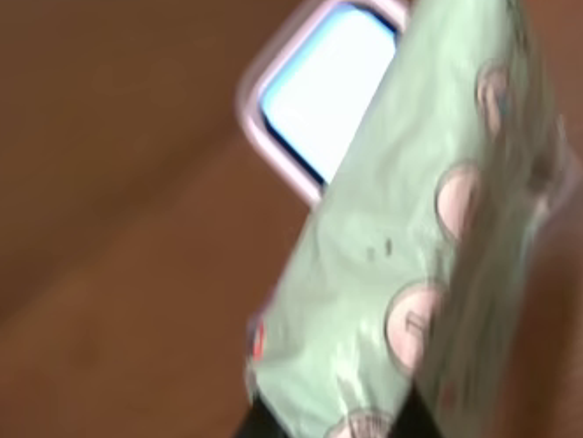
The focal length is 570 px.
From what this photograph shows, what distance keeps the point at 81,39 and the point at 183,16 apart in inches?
2.05

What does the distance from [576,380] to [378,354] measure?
0.200 meters

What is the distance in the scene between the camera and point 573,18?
10.78 inches

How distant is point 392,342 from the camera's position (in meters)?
0.075

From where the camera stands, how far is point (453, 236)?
7.9 cm

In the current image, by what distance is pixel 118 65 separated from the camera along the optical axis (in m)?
0.314

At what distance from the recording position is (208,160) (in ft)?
1.305

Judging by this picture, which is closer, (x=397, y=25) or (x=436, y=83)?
(x=436, y=83)

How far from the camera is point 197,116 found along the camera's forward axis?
361 mm

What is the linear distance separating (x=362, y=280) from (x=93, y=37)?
10.36 inches

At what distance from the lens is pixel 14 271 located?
44.0 cm

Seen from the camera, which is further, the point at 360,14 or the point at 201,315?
the point at 201,315

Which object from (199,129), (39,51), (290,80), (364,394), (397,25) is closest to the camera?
(364,394)

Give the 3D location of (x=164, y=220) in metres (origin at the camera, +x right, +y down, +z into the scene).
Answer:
(-0.092, 0.001, 0.430)

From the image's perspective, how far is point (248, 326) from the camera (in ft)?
1.171

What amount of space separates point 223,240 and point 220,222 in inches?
0.55

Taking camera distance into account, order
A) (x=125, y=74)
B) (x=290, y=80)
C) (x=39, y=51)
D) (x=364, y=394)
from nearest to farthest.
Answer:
1. (x=364, y=394)
2. (x=290, y=80)
3. (x=39, y=51)
4. (x=125, y=74)

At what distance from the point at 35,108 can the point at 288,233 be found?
0.519 ft

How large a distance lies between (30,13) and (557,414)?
300 mm

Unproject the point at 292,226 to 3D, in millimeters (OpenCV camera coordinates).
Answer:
(1, 4, 356)

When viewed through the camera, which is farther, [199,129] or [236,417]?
[199,129]

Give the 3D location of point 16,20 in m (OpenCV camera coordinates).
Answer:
(-0.129, -0.094, 0.278)

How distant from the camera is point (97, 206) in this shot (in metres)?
0.405
